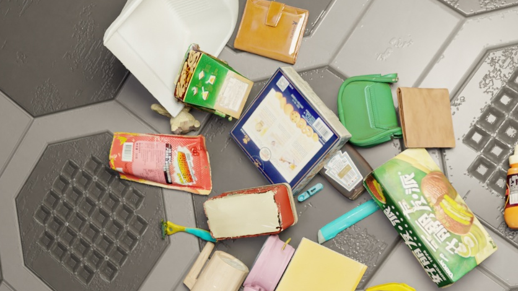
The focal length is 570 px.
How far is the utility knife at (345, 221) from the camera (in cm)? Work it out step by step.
Edge pixels: (317, 239), (376, 202)
Physical size across the line of sight ≈ 13.3 cm
Apparent size = √((376 - 317)² + (239 - 202)²) = 70 px
Depth = focal length × physical size / apparent size = 570 × 13.3 / 70 = 108.3 cm
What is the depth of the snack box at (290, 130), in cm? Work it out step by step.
Edge pixels: (254, 98), (323, 166)
Physical size across the line of sight ≈ 18.4 cm
Apparent size = √((323 - 254)² + (166 - 98)²) = 97 px
Depth = focal length × physical size / apparent size = 570 × 18.4 / 97 = 108.1 cm
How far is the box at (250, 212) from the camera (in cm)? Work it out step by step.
Edge pixels: (207, 220), (295, 206)
Physical size across the line of sight ≈ 17.1 cm
Apparent size = √((295 - 207)² + (220 - 206)²) = 89 px
Depth = focal length × physical size / apparent size = 570 × 17.1 / 89 = 109.5 cm
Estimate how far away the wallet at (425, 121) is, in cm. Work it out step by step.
Edge pixels: (425, 87), (425, 148)
Physical size across the line of sight ≈ 10.9 cm
Apparent size = 148 - 87 = 61 px
Depth = focal length × physical size / apparent size = 570 × 10.9 / 61 = 101.9 cm
